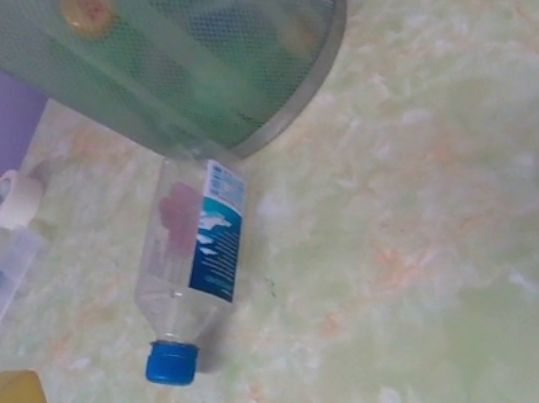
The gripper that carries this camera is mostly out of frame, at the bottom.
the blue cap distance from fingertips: 24.4cm
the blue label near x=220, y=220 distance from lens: 34.7cm
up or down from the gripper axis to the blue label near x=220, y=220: down
